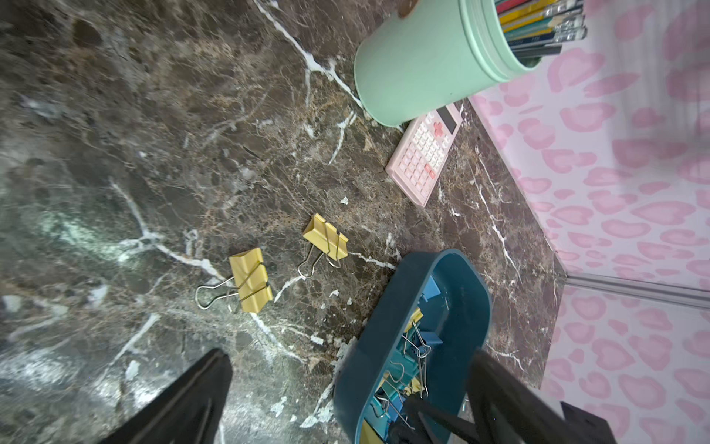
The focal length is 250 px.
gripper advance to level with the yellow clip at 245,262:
114 millimeters.
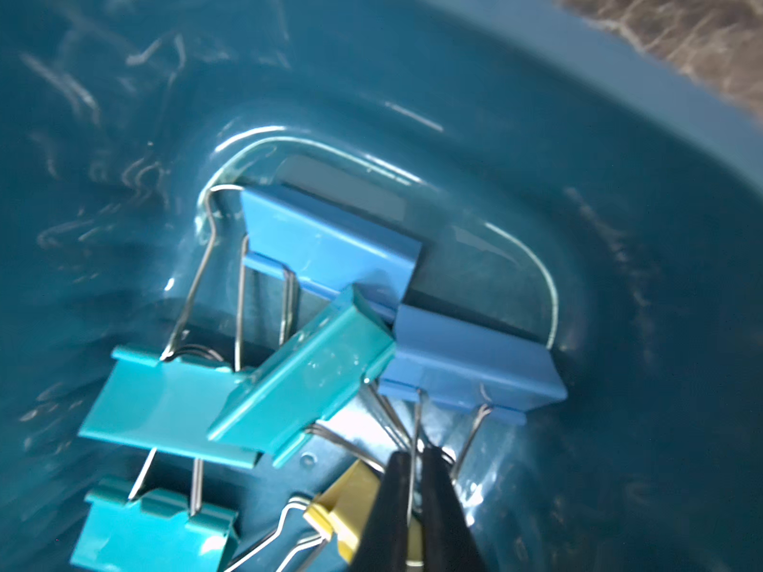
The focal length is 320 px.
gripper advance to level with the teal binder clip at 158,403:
12 millimeters.
